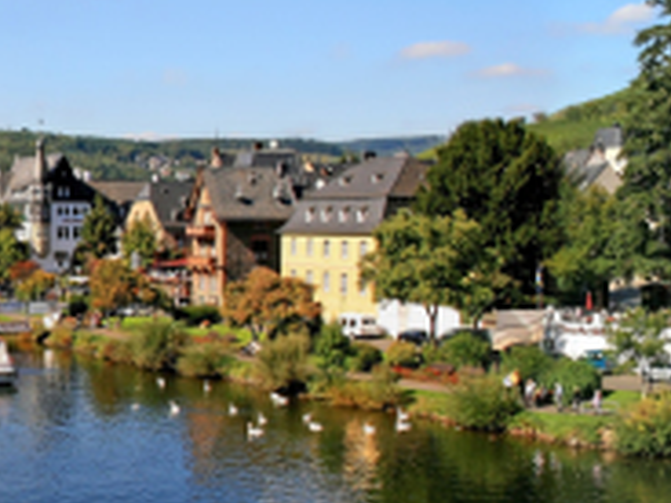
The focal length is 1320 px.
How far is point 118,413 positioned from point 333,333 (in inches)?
530

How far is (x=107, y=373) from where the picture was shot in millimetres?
77250

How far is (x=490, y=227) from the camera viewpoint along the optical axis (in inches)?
2969

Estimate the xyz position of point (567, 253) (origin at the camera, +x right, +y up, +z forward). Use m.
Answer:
(12.91, -0.06, 77.98)

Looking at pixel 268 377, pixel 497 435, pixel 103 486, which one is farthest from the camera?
pixel 268 377

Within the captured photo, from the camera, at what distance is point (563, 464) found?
53.3 metres

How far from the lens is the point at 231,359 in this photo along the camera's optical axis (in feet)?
245

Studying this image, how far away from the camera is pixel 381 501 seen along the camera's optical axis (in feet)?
155

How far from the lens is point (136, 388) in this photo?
236 feet

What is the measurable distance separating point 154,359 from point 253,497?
30817 millimetres

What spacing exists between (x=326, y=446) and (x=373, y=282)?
23332 mm

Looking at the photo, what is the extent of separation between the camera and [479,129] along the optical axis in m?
77.7

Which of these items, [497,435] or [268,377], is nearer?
[497,435]

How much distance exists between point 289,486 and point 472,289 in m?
22.7

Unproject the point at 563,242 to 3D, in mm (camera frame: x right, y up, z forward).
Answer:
(13111, 581, 80396)

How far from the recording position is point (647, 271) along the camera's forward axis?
7333cm

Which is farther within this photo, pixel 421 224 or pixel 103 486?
pixel 421 224

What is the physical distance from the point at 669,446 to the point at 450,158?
92.3ft

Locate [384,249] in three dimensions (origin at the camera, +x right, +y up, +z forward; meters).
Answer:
(2.50, 0.12, 72.60)

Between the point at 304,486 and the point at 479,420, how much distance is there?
38.2 ft

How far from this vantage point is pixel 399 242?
71436 millimetres

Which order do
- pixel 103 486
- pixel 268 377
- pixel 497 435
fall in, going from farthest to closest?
pixel 268 377 → pixel 497 435 → pixel 103 486
